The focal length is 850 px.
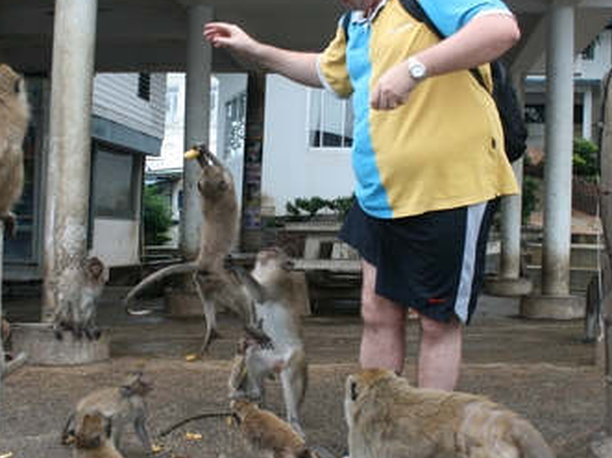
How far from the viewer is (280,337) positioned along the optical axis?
479 cm

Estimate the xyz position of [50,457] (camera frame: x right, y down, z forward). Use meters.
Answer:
(-1.18, 1.06, 3.94)

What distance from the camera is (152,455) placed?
393cm

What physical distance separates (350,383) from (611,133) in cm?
192

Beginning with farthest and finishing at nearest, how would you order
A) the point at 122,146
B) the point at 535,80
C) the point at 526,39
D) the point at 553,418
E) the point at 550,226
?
the point at 535,80 → the point at 122,146 → the point at 526,39 → the point at 550,226 → the point at 553,418

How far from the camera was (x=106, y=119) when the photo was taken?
55.2 ft

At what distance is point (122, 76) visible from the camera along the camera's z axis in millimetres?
17913

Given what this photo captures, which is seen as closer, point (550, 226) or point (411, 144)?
point (411, 144)

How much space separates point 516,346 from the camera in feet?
26.0

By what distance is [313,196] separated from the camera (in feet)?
68.5

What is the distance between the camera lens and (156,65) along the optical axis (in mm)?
15084

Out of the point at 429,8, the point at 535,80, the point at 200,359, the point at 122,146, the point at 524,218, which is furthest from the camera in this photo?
the point at 535,80

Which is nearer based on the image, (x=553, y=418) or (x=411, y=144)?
(x=411, y=144)

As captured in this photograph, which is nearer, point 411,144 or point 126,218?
point 411,144

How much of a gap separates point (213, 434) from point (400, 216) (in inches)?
70.2

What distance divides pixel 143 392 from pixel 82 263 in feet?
10.7

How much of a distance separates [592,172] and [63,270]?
2328 centimetres

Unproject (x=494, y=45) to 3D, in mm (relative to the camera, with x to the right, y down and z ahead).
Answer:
(602, -588, 2732)

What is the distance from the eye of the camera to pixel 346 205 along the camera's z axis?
17.8 m

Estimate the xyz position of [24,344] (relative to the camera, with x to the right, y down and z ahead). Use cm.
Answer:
(-211, 87, 637)

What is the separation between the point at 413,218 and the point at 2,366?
5.13ft

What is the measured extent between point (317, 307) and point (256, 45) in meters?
8.36

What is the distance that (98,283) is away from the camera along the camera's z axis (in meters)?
6.86
